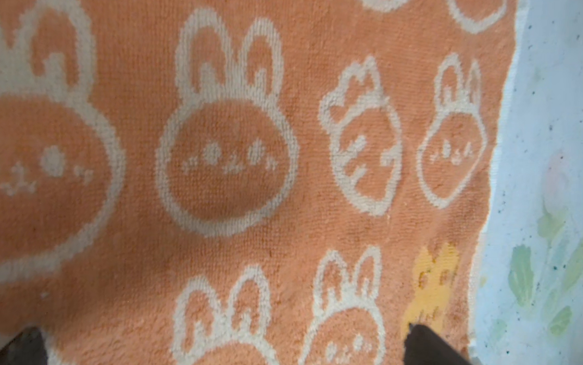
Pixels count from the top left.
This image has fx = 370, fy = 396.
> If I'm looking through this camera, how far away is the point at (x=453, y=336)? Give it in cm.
about 23.0 centimeters
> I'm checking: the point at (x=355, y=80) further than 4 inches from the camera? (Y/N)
Y
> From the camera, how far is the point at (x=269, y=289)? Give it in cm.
about 14.0 centimeters
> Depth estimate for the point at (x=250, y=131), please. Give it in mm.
about 116 millimeters
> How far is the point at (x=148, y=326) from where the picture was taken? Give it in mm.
about 115 millimeters
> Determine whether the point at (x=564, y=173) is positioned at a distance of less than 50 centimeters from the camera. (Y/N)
Y
